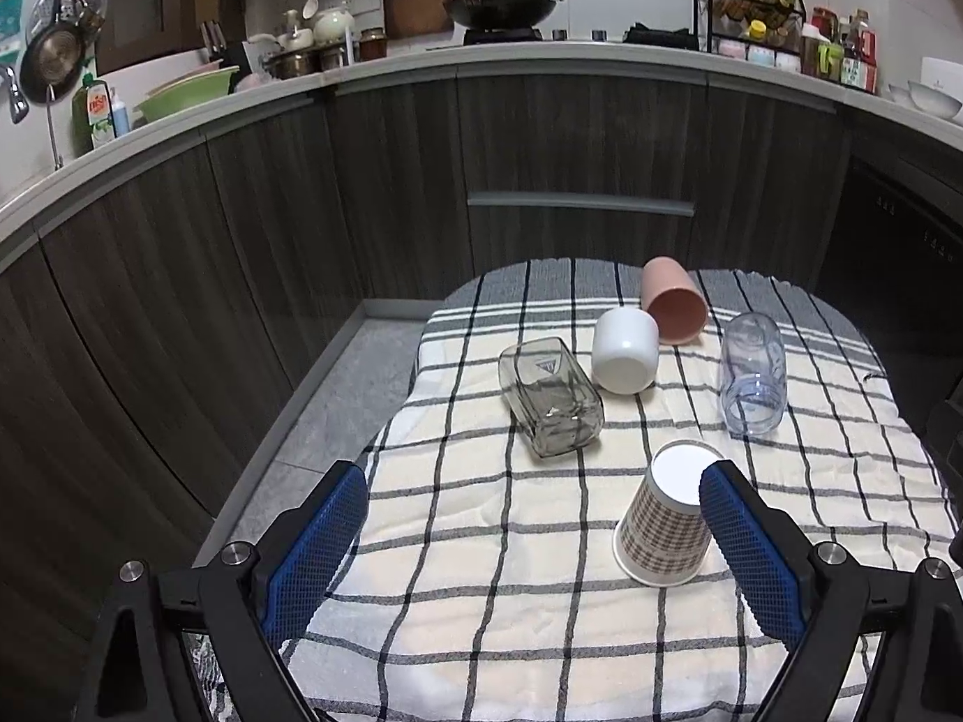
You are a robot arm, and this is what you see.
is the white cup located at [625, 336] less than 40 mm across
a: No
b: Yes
a
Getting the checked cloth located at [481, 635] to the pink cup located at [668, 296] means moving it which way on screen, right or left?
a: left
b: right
b
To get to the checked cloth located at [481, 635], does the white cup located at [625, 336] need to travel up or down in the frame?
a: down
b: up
a
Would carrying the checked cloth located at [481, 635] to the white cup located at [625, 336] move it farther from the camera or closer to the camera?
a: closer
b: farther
b
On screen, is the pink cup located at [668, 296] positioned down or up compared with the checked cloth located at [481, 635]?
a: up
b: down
a
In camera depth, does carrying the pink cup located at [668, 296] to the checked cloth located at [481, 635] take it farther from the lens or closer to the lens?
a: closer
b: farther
a
